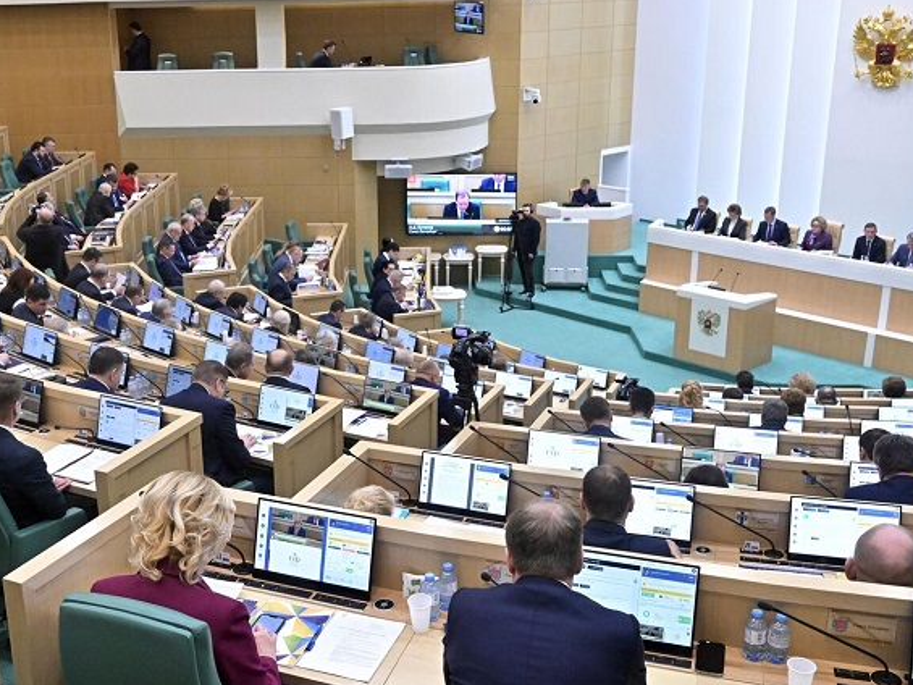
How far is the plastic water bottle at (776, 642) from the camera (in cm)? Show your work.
Edges: (781, 613), (775, 664)
Actual size: about 15.9 cm
Size in the image = sqrt((781 - 775)^2 + (664 - 613)^2) = 51 px
Focal length: about 1120 px
Distance = focal length * actual size / size in the image = 1120 * 15.9 / 51 = 349.2 cm
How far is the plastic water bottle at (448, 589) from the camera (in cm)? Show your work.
Edges: (445, 561), (446, 612)
Actual size: about 17.4 cm
Size in the image = sqrt((446 - 445)^2 + (612 - 561)^2) = 51 px
Distance = focal length * actual size / size in the image = 1120 * 17.4 / 51 = 382.1 cm
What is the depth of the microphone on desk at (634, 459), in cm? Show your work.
Edges: (601, 453), (677, 468)
Actual size: about 37.5 cm
Size in the image = sqrt((677 - 601)^2 + (468 - 453)^2) = 77 px
Distance = focal length * actual size / size in the image = 1120 * 37.5 / 77 = 545.5 cm
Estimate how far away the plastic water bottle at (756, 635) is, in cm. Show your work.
Edges: (757, 608), (753, 662)
Actual size: about 17.1 cm
Size in the image = sqrt((757 - 753)^2 + (662 - 608)^2) = 54 px
Distance = focal length * actual size / size in the image = 1120 * 17.1 / 54 = 354.7 cm
